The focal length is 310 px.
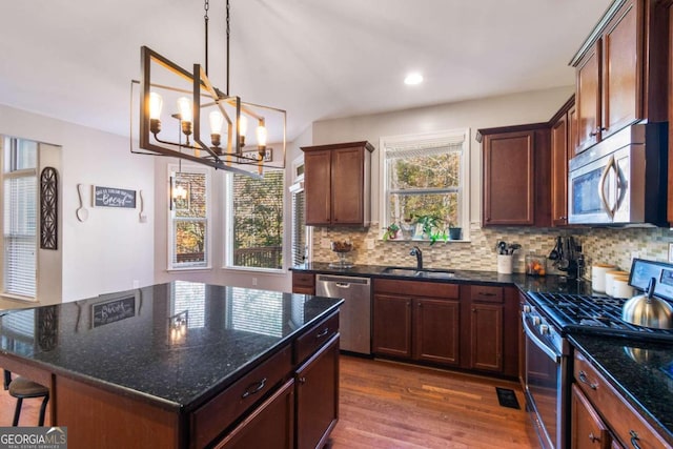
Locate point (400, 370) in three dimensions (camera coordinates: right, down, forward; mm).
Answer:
(617, 1418, 2977)

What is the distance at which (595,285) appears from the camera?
7.67ft

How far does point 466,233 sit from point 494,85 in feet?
5.07

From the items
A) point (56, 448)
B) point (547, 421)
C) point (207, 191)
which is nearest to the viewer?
point (56, 448)

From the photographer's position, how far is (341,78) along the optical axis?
293cm

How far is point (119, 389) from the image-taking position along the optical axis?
0.91 m

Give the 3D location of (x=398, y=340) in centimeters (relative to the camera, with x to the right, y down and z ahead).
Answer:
(62, 116, 308)

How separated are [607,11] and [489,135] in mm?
1513

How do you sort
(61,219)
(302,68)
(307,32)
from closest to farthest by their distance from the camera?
(307,32), (302,68), (61,219)

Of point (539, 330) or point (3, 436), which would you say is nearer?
point (3, 436)

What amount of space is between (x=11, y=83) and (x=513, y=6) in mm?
4474

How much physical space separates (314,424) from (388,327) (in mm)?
1597

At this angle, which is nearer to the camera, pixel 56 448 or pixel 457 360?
pixel 56 448

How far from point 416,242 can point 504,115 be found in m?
1.67

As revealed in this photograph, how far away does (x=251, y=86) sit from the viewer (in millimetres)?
3131

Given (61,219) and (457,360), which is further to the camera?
(61,219)

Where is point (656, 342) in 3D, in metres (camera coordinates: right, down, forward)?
(1.38, 0.51, 1.32)

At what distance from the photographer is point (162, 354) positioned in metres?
1.13

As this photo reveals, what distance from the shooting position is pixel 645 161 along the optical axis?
1343mm

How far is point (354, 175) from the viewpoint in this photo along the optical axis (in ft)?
11.8

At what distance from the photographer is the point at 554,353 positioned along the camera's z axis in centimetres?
158

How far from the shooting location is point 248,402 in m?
1.12

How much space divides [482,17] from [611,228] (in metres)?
1.94
